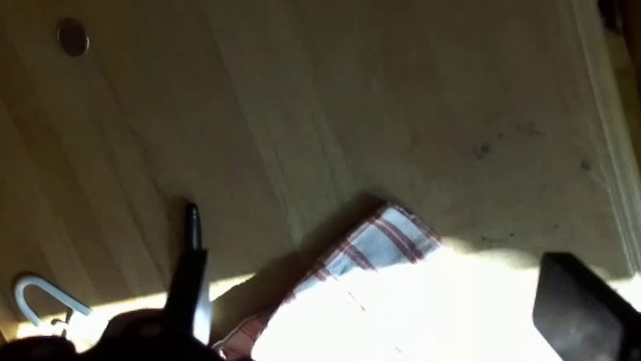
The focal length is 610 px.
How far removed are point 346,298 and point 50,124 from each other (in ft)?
0.777

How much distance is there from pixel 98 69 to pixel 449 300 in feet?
0.863

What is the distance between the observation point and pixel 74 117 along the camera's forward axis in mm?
404

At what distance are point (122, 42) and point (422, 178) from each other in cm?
20.2

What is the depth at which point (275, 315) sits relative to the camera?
1.263ft

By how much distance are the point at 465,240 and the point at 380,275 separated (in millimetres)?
53

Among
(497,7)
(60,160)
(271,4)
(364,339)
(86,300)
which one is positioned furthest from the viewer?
(86,300)

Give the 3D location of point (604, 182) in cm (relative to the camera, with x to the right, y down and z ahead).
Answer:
(14.4, 0.1, 32.9)

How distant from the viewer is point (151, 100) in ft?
1.258

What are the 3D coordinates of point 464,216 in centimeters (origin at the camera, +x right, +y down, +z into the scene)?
(8.0, 2.1, 35.4)

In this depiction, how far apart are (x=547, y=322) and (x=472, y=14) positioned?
0.651ft

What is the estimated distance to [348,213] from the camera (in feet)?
1.224

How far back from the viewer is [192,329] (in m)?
0.123

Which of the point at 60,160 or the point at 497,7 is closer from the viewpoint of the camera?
the point at 497,7

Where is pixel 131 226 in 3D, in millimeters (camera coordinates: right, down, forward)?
(-136, 33, 423)

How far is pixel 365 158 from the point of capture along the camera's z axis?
358 mm

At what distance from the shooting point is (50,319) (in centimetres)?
48.0

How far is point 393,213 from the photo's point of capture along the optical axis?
356 mm

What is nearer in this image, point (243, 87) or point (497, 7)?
point (497, 7)

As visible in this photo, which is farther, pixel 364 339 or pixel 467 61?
pixel 364 339

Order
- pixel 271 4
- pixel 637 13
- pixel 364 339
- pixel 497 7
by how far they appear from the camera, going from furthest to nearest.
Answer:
pixel 637 13 > pixel 364 339 > pixel 271 4 > pixel 497 7

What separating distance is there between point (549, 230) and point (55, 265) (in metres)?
0.352

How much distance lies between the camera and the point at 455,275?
1.190 feet
